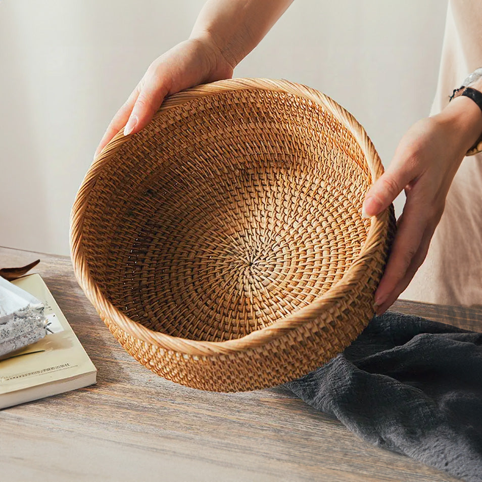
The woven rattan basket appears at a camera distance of 31.1 inches.
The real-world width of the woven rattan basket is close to 10.6 inches.
